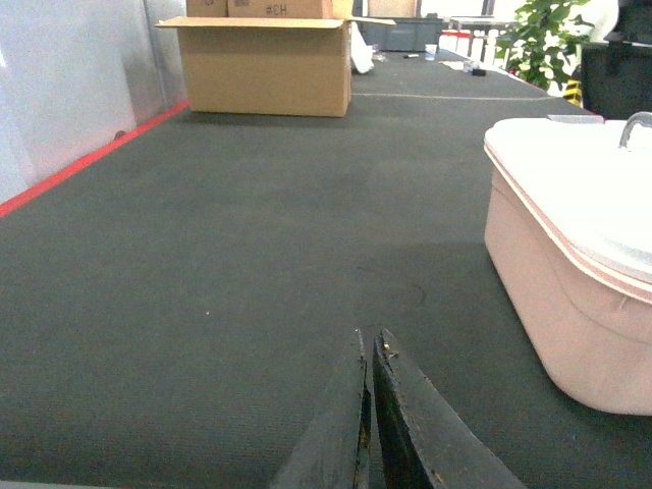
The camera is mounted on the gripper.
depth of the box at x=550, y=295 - 13.5 in
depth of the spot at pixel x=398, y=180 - 30.6 in
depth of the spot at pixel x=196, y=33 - 42.6 in
